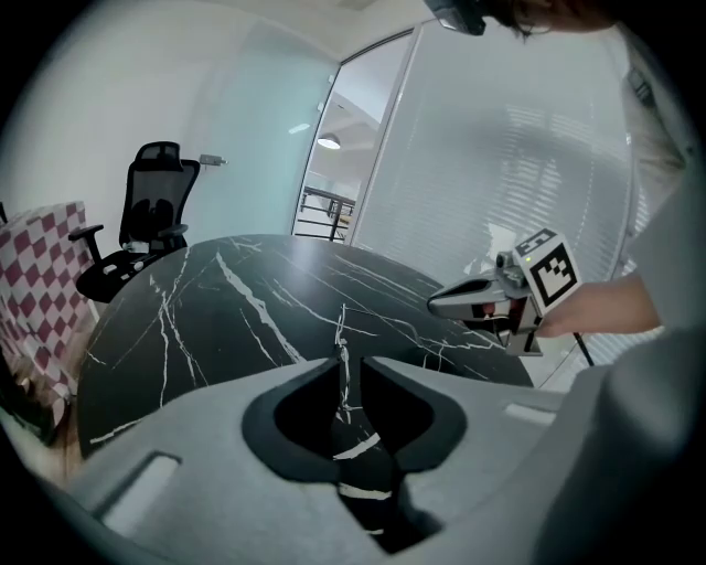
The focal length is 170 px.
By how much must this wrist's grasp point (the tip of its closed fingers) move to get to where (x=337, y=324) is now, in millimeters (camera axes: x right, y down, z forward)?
(-32, 11, 124)

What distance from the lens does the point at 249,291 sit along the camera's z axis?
0.23m

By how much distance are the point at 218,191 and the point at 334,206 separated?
4.774 ft

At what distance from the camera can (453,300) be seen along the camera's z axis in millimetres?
200

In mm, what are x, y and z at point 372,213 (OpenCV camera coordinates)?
(100, -355, 848)

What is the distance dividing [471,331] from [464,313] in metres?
0.20

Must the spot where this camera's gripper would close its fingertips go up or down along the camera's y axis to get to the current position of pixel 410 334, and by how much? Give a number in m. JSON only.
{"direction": "down", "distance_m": 0.037}

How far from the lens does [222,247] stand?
33.8 centimetres

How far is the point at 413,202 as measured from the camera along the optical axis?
0.68 meters

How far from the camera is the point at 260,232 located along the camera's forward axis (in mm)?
1420

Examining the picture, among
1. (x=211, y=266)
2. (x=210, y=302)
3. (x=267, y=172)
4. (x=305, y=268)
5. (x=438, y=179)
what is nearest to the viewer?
(x=210, y=302)

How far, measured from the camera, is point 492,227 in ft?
1.56

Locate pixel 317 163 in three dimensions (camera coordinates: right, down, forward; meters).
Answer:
(-0.758, -2.433, 3.030)

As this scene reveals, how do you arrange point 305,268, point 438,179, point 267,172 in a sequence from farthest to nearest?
point 267,172, point 438,179, point 305,268

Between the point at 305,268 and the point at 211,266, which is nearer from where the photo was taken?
the point at 211,266

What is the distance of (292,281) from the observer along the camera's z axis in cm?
30.3

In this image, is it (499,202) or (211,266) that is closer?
(211,266)

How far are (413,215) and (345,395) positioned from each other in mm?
732

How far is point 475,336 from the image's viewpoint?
310mm

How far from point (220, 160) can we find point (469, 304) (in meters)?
1.63

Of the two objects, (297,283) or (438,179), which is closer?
(297,283)

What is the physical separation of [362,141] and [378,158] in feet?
8.97

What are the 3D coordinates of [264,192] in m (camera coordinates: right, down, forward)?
(-0.784, -0.771, 1.264)

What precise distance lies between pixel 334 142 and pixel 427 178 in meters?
3.26

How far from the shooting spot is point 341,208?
219.0 centimetres

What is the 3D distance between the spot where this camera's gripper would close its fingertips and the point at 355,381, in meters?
0.07

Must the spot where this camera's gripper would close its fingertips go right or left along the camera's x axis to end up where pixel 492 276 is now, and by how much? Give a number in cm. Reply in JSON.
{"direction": "right", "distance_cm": 19.8}
